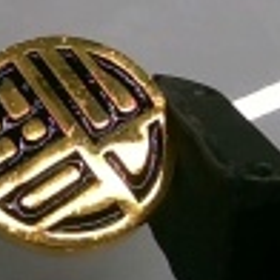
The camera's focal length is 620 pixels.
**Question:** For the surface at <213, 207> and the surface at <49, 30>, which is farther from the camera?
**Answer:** the surface at <49, 30>

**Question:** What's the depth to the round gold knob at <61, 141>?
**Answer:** approximately 3.4 inches

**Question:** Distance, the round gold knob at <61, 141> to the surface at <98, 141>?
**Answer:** approximately 0.2 inches

